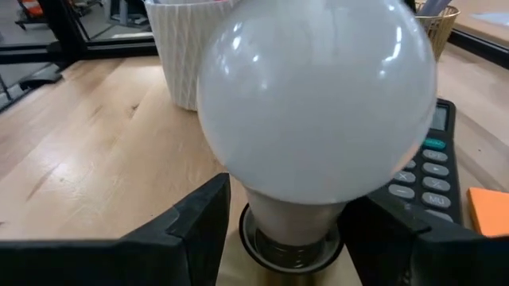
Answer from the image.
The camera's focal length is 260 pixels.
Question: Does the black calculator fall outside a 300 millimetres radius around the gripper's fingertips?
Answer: No

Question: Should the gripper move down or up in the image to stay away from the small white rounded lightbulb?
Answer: down

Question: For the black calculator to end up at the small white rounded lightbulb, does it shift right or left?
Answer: left

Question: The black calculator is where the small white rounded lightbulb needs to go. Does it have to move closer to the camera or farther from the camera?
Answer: farther

